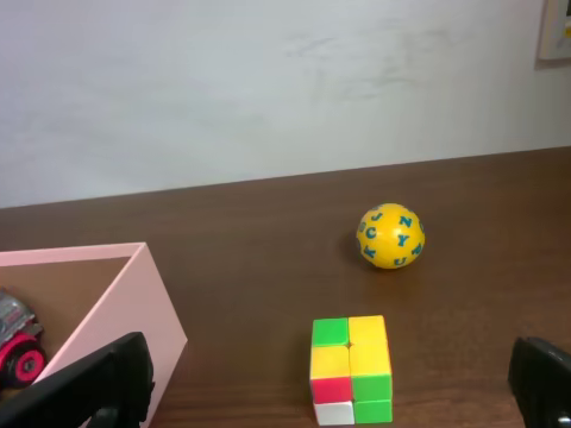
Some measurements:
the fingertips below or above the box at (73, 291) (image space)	below
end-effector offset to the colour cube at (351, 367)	right: 0.4 inches; down: 4.4 inches; forward: 4.0 inches
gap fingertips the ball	10.5 inches
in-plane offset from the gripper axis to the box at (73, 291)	left: 8.2 inches; down: 4.4 inches
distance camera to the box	11.9 inches
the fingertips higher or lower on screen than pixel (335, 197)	lower
